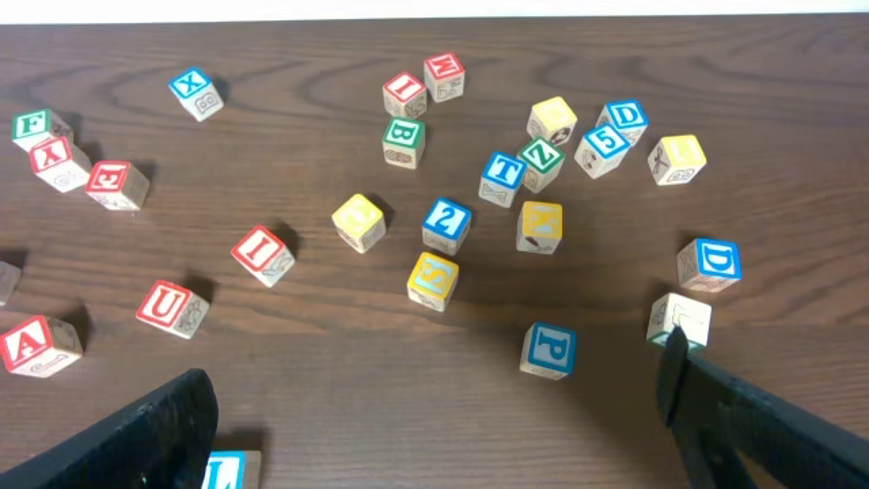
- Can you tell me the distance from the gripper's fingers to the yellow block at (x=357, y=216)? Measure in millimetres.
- 260 mm
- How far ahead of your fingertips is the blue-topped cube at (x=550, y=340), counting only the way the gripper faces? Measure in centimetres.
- 17.4 cm
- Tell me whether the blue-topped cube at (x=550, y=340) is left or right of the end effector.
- right
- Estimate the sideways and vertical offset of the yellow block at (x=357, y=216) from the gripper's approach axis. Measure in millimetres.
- left: 58 mm, down: 53 mm
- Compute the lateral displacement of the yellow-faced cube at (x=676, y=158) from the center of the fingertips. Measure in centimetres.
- right: 20.5 cm
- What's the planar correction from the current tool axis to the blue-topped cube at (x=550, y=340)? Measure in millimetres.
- right: 81 mm, down: 114 mm
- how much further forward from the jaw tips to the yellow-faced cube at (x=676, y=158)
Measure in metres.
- 0.294 m
